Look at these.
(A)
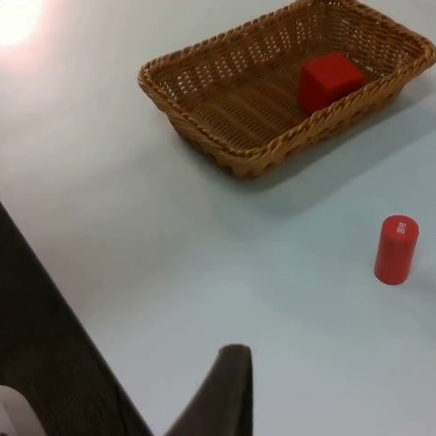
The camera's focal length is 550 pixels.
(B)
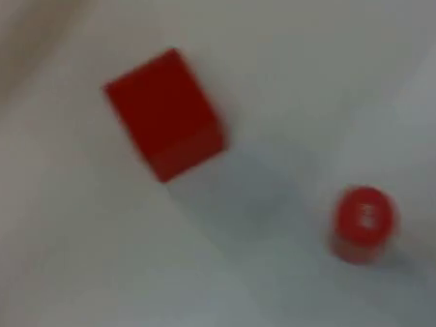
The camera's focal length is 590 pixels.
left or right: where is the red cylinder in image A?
right

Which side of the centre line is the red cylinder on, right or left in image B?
right

